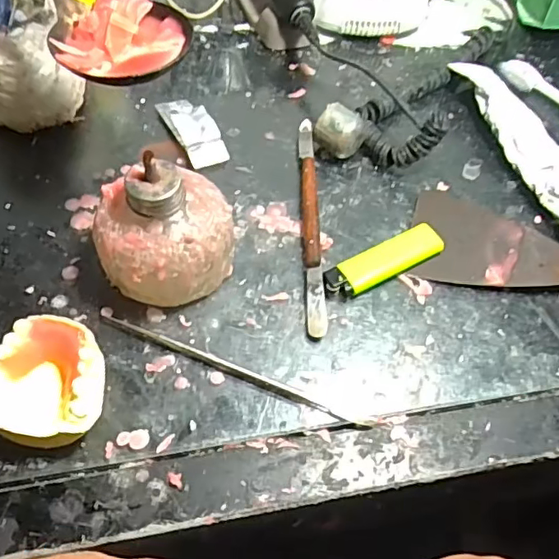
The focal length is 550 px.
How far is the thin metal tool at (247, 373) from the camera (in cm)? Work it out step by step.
Opposite edges: (101, 316), (372, 424)
True size parallel to the image plane ≈ 15.8 cm
Apparent size = sqrt((372 - 101)^2 + (424 - 316)^2) = 292 px
Distance = focal length * true size / apparent size = 550 * 15.8 / 292 = 29.8 cm
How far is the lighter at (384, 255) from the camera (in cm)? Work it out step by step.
Opposite edges: (326, 291), (439, 235)
True size parallel to the image plane ≈ 7.7 cm
Apparent size = sqrt((439 - 326)^2 + (291 - 235)^2) = 126 px
Distance = focal length * true size / apparent size = 550 * 7.7 / 126 = 33.6 cm
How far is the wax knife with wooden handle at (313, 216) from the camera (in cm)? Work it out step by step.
Opposite edges: (305, 118), (317, 340)
True size parallel to the image plane ≈ 14.2 cm
Apparent size = sqrt((317 - 305)^2 + (340 - 118)^2) = 222 px
Distance = focal length * true size / apparent size = 550 * 14.2 / 222 = 35.2 cm
